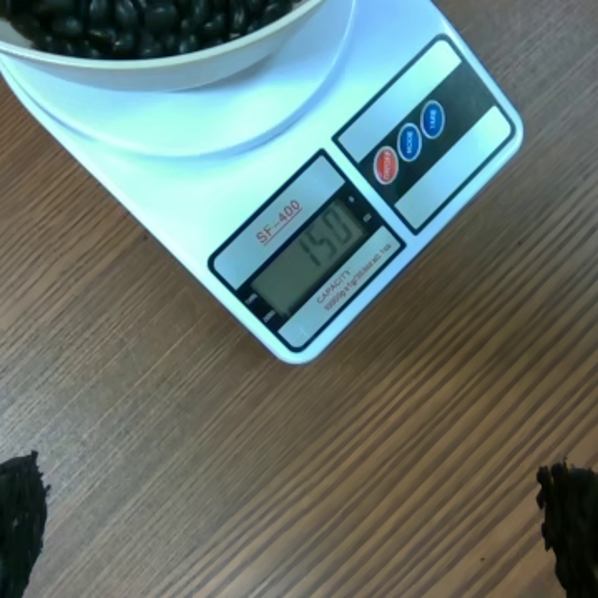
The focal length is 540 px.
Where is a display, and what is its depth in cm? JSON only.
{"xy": [318, 249], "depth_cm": 22.7}
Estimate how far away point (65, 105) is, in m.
0.196
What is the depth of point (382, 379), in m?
0.253
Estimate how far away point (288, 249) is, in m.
0.224
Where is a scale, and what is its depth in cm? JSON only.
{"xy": [296, 171], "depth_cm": 22.1}
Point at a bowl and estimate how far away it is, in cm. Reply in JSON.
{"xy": [170, 73], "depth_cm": 14.2}
